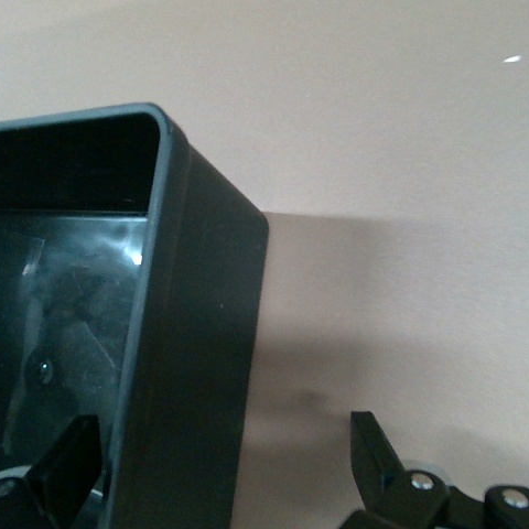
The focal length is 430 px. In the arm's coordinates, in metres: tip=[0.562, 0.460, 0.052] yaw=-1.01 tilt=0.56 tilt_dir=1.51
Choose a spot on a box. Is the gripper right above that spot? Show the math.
Box: pixel (192, 365)
Spot straight below the gripper: (226, 421)
Error right in the picture ≈ -0.004 m
Error up in the picture ≈ 0.022 m
Picture right, in the arm's axes = (cos(yaw), sin(yaw)) = (cos(-1.01), sin(-1.01)) = (0.532, -0.847)
Picture up, in the arm's axes = (-sin(yaw), cos(yaw)) = (0.847, 0.532)
Move = error right × picture right + error up × picture up = -0.004 × (0.532, -0.847) + 0.022 × (0.847, 0.532) = (0.017, 0.015) m
Goal = tip + move = (0.562, 0.460) + (0.017, 0.015) = (0.579, 0.475) m
Distance to move = √(0.017² + 0.015²) = 0.023 m
Lined up (within 0.02 m)? 0.023 ≥ 0.02, so no
